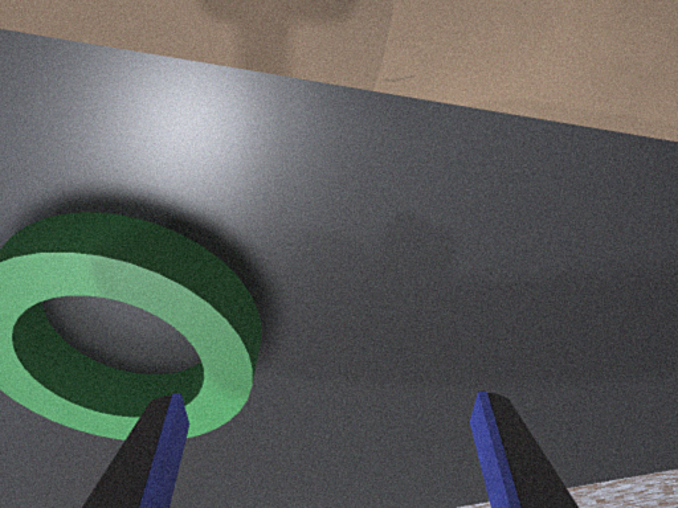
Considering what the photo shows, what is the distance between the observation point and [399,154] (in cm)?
17.2

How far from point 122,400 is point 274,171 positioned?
139mm

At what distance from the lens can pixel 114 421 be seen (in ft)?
0.773

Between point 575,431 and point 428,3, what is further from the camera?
point 575,431

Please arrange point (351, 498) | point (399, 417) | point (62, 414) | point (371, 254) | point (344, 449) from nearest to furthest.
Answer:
point (371, 254)
point (62, 414)
point (399, 417)
point (344, 449)
point (351, 498)

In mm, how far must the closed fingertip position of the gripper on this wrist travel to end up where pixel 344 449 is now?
195

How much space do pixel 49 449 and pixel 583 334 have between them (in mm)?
295

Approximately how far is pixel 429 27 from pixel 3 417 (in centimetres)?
29.1

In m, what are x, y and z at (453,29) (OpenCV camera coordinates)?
(0.033, -0.064, 0.147)

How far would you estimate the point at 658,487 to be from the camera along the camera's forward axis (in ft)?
6.712

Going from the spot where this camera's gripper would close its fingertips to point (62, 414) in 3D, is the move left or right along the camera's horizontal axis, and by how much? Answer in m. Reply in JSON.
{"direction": "left", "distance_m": 0.124}

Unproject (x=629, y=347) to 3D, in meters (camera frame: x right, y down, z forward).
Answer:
(0.129, 0.041, 0.228)

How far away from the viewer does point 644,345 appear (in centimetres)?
22.7

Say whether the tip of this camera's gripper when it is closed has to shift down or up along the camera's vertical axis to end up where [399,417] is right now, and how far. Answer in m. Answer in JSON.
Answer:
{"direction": "down", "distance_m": 0.053}

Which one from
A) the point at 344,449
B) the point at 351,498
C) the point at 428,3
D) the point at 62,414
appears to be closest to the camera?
the point at 428,3

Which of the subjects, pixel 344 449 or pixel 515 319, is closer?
pixel 515 319

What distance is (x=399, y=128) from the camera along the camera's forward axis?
0.167 meters

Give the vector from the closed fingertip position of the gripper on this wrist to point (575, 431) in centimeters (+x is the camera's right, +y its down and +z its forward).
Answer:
(12.6, 6.1, 16.1)

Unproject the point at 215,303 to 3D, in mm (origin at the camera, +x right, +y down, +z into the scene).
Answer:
(-46, 18, 189)

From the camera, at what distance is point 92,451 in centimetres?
29.9

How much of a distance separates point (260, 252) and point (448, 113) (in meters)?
0.088

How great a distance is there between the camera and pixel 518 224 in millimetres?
188

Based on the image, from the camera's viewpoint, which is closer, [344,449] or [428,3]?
[428,3]

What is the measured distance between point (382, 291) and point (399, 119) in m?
0.075

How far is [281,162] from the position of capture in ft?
0.577

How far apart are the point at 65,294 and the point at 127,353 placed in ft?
0.216

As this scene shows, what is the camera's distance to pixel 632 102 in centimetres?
15.8
